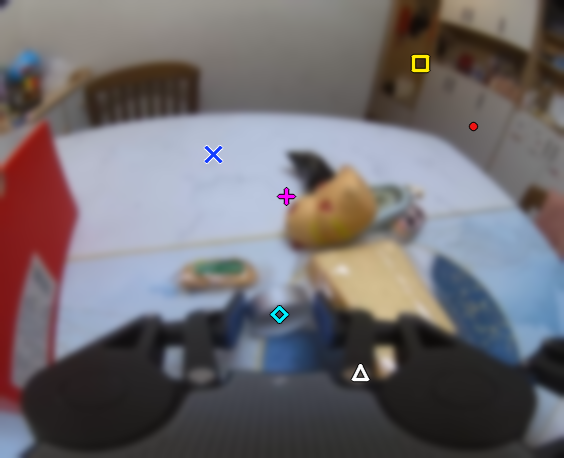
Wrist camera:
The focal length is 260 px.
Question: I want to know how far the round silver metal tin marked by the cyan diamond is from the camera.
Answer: 137 millimetres

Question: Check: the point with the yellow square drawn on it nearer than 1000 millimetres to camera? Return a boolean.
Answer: False

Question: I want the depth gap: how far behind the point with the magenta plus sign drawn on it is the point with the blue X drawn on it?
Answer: 47 millimetres

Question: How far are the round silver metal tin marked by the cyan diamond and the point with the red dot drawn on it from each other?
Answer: 2329 millimetres

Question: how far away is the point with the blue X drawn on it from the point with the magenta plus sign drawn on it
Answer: 120 millimetres

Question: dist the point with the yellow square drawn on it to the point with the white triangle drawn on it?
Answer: 2950 millimetres

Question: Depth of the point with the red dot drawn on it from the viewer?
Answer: 1579 millimetres

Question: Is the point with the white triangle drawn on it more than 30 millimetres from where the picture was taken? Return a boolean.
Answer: True

